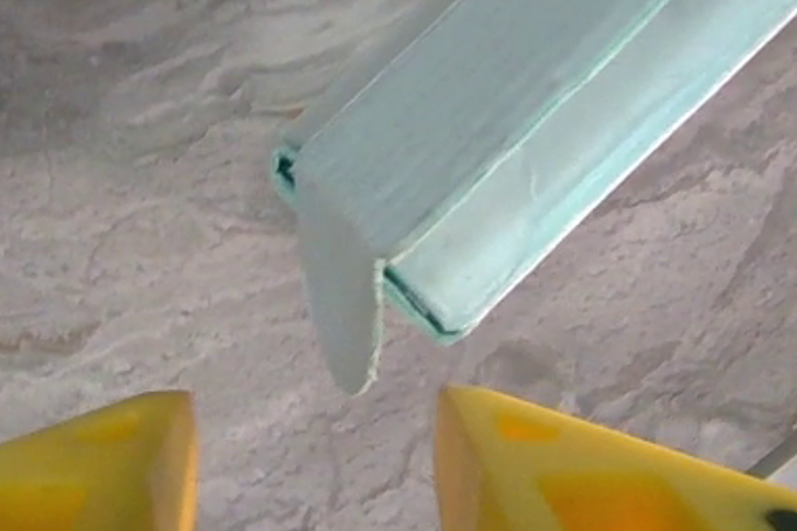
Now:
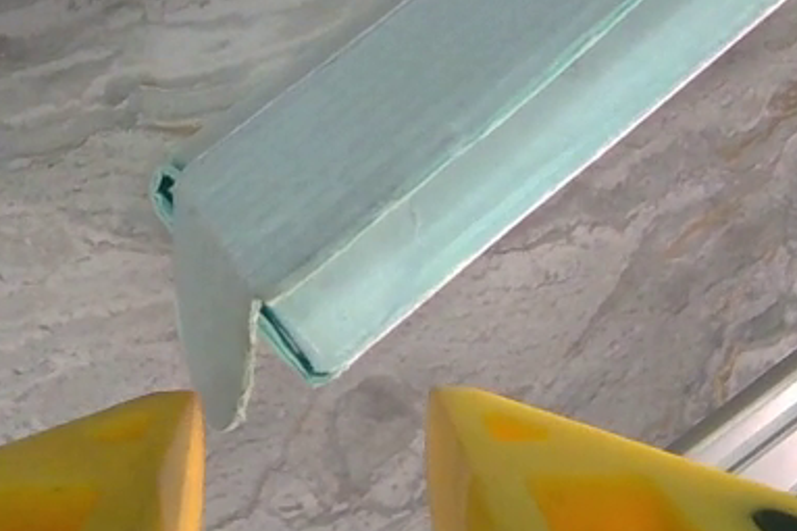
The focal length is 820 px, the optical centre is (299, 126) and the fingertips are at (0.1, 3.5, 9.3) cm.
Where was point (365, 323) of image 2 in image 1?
[490, 280]
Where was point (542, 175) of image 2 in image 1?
[655, 119]
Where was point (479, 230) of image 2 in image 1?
[595, 179]
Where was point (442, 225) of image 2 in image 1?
[557, 178]
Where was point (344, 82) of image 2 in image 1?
[446, 46]
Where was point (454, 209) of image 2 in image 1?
[568, 161]
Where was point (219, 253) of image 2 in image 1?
[341, 222]
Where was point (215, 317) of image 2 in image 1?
[341, 287]
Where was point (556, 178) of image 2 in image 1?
[670, 120]
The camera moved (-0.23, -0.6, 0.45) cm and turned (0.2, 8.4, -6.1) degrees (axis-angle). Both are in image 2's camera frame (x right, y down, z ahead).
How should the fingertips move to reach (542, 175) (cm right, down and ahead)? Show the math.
Match in image 1: (655, 119)
Lens distortion: small
With the camera's turn undone = (655, 119) rotated by (-0.2, -8.4, 6.1) degrees = (519, 152)
Disparity in x = 519 - 542 = -23 px
Pixels from centre = 519 - 299 = 220 px
Depth = (focal length * move right - pixels from centre * move ahead) / disparity = (820 * (-0.23) - 220 * 0.45) / (-23) = (-188.6 - 99) / (-23) = -287.6 / (-23) = 12.5 cm
Right of the camera = (x - centre x) * depth / focal length = (542 - 299) * 12.5 / 820 = 3.7 cm
Down from the camera = (y - centre y) * depth / focal length = (175 - 126) * 12.5 / 820 = 0.7 cm
Offset = (right, down, depth) - fingertips = (3.7, 0.7, 12.5) - (0.1, 3.5, 9.3) = (3.6, -2.8, 3.2) cm
If I closed now, would that point be between the fingertips? no
